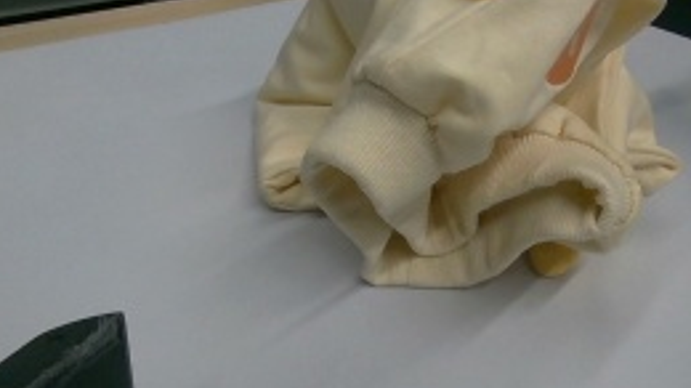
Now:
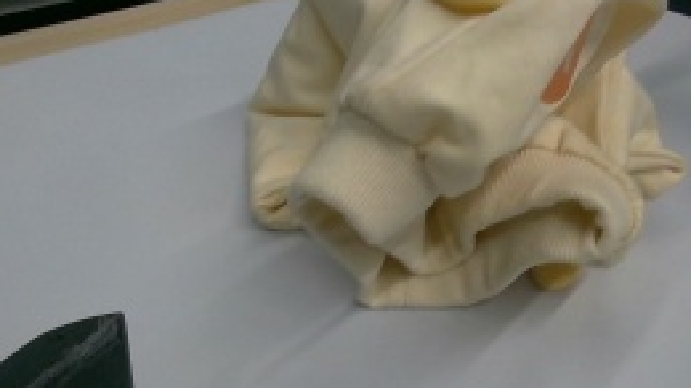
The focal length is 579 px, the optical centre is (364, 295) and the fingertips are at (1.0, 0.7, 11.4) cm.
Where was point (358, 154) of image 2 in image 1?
[372, 123]
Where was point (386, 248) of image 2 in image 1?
[393, 223]
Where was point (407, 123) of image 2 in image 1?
[421, 94]
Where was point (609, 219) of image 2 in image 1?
[609, 198]
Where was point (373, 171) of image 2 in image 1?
[386, 140]
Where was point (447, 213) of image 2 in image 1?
[451, 196]
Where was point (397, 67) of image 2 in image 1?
[411, 42]
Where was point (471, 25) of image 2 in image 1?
[484, 4]
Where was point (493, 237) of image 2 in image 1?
[495, 219]
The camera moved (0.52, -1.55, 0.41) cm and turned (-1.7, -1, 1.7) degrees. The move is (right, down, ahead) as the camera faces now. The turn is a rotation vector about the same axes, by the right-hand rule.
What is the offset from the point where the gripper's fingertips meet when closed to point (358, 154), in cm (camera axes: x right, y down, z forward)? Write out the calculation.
Match in image 1: (372, 123)
Lens distortion: small
Without the rotation = (372, 123) rotated by (1.7, 1, -1.7) degrees = (377, 104)
Shift in y = 104 - 154 = -50 px
Pixels from centre = 104 - 295 = -191 px
Depth = (focal length · move down - pixels from centre · move ahead) / shift = (579 · (-1.55) - (-191) · 0.41) / (-50) = (-897.45 - (-78.31)) / (-50) = -819.14 / (-50) = 16.4 cm
Right of the camera = (x - centre x) · depth / focal length = (358 - 364) · 16.4 / 579 = -0.2 cm
Down from the camera = (y - centre y) · depth / focal length = (154 - 295) · 16.4 / 579 = -4.0 cm
Offset = (right, down, depth) - fingertips = (-0.2, -4.0, 16.4) - (1.0, 0.7, 11.4) = (-1.2, -4.7, 5.0) cm
If I closed now, would that point be between the fingertips? no
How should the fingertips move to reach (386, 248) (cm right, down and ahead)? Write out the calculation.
Match in image 1: (393, 223)
Lens distortion: small
Without the rotation = (393, 223) rotated by (1.7, 1, -1.7) degrees = (401, 204)
Shift in y = 204 - 248 = -44 px
Pixels from centre = 204 - 295 = -91 px
Depth = (focal length · move down - pixels from centre · move ahead) / shift = (579 · (-1.55) - (-91) · 0.41) / (-44) = (-897.45 - (-37.31)) / (-44) = -860.14 / (-44) = 19.5 cm
Right of the camera = (x - centre x) · depth / focal length = (386 - 364) · 19.5 / 579 = 0.7 cm
Down from the camera = (y - centre y) · depth / focal length = (248 - 295) · 19.5 / 579 = -1.6 cm
Offset = (right, down, depth) - fingertips = (0.7, -1.6, 19.5) - (1.0, 0.7, 11.4) = (-0.3, -2.3, 8.1) cm
If I closed now, would that point be between the fingertips? no
